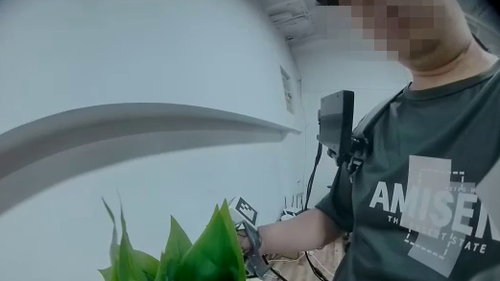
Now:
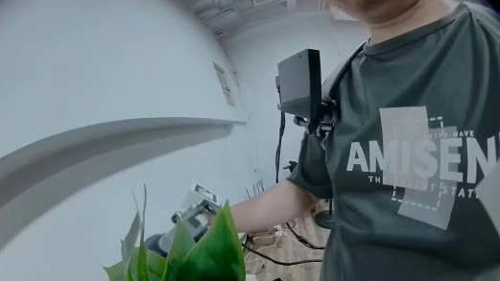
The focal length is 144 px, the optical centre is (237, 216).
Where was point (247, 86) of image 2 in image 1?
[308, 96]
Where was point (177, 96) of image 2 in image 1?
[241, 93]
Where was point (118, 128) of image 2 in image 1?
[181, 112]
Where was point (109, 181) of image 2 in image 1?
[162, 158]
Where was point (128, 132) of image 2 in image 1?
[189, 117]
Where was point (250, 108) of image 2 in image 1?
[307, 119]
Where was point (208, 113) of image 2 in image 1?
[267, 116]
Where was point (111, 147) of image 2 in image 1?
[171, 127]
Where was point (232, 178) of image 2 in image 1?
[274, 184]
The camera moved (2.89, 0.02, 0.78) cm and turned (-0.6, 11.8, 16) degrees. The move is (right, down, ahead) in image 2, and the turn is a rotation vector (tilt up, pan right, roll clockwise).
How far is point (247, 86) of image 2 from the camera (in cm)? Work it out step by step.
In image 1: (308, 96)
Lens distortion: too large to triangulate
Estimated depth ≈ 187.2 cm
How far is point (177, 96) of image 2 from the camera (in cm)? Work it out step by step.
In image 1: (241, 93)
Lens distortion: too large to triangulate
Estimated depth ≈ 63.6 cm
